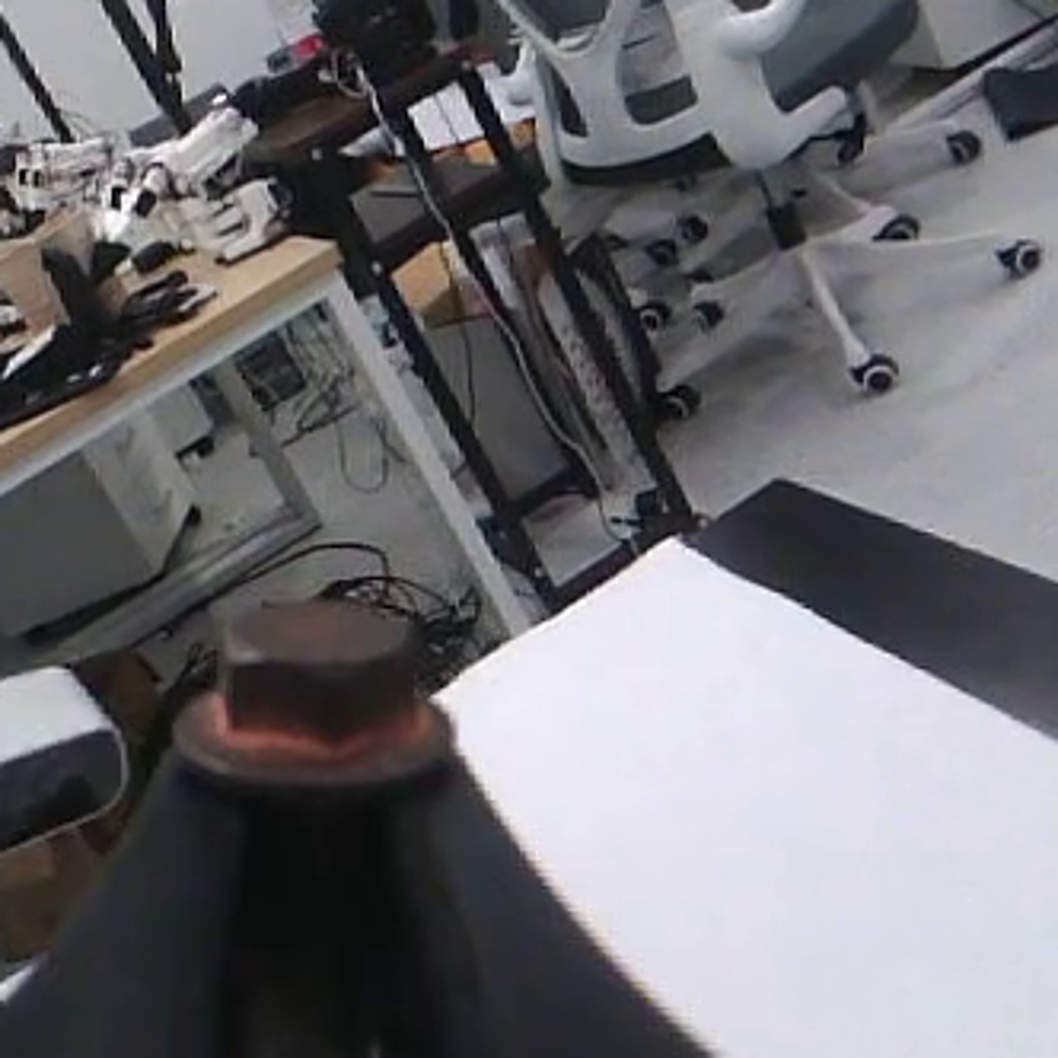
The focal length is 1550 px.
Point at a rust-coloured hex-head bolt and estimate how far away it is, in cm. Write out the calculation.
Pixel: (323, 670)
Edge pixels: (224, 673), (419, 673)
Size in the image = 419 - 224 = 195 px
True size: about 1.3 cm
Distance from the camera = focal length * true size / size in the image = 1550 * 1.3 / 195 = 10.3 cm
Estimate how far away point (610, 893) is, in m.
0.634
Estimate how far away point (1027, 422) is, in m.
2.205
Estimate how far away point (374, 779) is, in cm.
10.3
